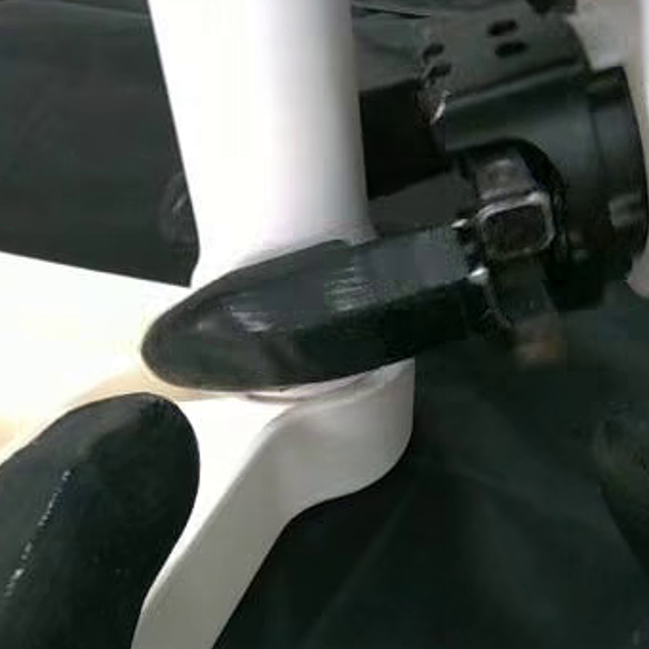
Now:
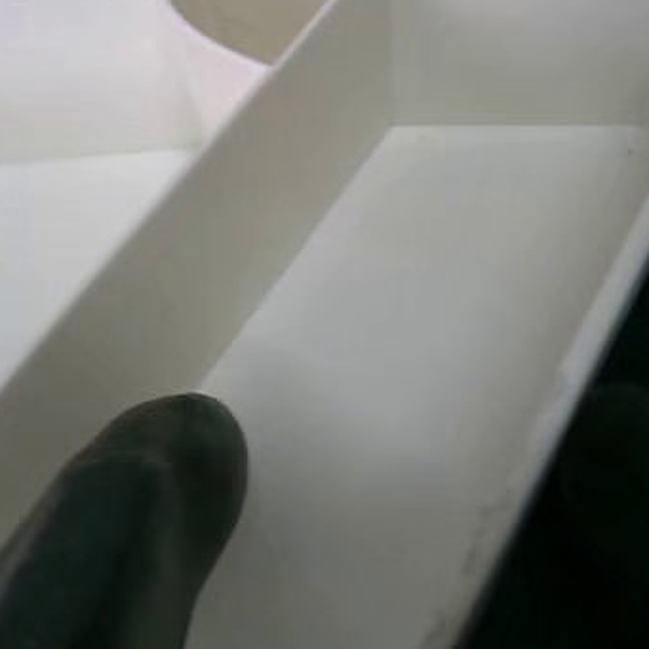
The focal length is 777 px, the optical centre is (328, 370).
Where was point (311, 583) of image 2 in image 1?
out of view
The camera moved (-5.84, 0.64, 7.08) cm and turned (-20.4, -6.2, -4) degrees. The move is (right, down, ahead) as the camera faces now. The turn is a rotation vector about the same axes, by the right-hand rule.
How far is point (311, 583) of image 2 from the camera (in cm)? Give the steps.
Match in image 1: out of view, so can't triangulate
Estimated depth ≈ 9.9 cm
